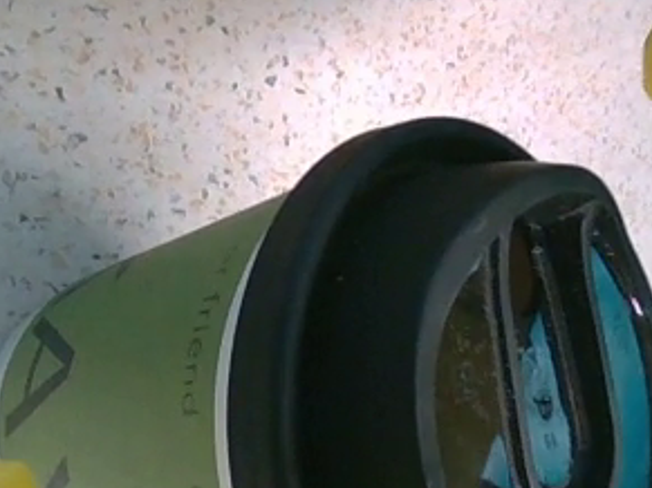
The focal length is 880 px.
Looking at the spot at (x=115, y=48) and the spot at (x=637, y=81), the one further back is the spot at (x=637, y=81).
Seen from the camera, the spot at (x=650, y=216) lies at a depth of 44 cm.
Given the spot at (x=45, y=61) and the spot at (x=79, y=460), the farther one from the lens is the spot at (x=45, y=61).
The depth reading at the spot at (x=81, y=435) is 14 cm.
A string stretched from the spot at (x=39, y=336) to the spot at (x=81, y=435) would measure 3 cm.
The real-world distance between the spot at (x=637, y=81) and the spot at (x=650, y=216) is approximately 7 cm.
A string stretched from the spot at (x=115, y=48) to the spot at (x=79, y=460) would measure 12 cm.
